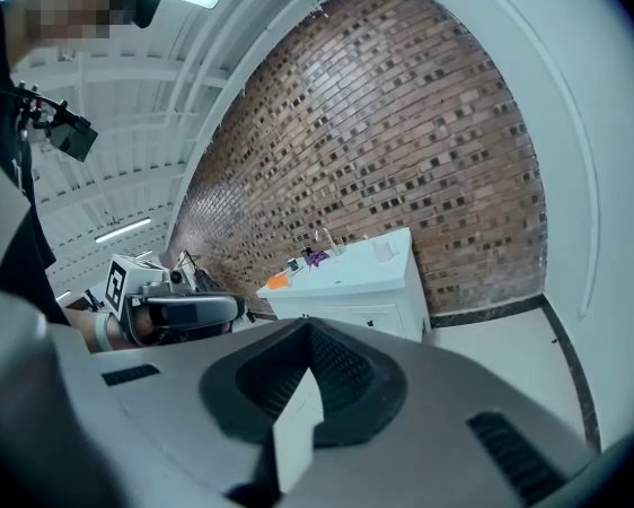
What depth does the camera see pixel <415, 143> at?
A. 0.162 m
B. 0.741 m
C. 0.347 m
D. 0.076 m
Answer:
B.
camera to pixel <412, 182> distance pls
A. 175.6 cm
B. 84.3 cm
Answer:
B.
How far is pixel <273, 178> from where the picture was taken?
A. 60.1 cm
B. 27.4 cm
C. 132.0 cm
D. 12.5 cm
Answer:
C.
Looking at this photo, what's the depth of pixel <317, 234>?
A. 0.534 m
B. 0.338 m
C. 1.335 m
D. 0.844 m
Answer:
C.
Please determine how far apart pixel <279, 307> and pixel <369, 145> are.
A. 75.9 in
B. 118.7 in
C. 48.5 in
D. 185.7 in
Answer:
C.
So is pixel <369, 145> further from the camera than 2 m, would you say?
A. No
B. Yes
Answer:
A.
